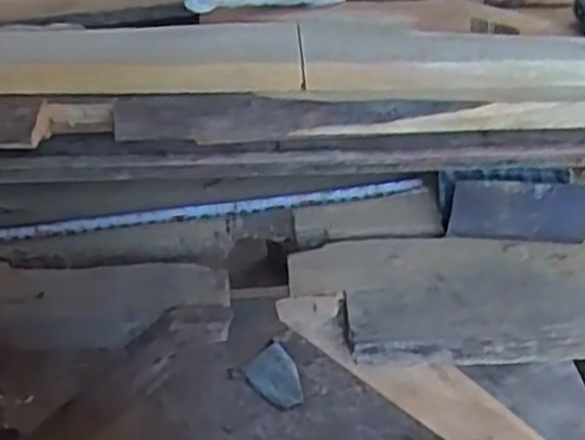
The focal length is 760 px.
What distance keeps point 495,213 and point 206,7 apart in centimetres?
25.4

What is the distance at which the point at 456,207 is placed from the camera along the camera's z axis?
22.10 inches

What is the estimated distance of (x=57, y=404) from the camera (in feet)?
1.753

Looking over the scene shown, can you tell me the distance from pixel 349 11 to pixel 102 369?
0.319 meters

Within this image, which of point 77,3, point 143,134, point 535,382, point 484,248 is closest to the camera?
point 143,134

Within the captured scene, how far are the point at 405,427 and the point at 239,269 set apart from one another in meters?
0.572

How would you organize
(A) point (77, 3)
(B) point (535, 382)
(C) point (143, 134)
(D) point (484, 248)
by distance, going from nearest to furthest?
(C) point (143, 134) < (D) point (484, 248) < (A) point (77, 3) < (B) point (535, 382)

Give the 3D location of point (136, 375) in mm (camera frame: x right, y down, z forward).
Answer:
(-103, 103, 505)

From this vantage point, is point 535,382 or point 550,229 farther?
point 535,382

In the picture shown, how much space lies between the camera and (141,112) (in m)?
0.509

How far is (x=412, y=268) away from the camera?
53.7 centimetres

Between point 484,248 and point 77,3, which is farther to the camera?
point 77,3

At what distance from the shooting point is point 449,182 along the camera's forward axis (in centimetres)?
57.8

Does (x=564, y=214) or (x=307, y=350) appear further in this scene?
(x=307, y=350)

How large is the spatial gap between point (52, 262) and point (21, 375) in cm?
8.8

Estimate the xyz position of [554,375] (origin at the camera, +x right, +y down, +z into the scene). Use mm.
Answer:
(453, 269, 1293)

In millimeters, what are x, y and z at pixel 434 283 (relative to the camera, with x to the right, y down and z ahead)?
(98, 44, 522)

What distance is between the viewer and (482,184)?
55.4 cm

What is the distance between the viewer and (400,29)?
20.88 inches

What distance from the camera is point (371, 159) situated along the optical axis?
0.549 meters

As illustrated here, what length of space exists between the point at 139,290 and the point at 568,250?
31.0cm

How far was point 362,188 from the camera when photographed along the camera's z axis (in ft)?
2.028

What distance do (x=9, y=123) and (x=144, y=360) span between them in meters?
0.173
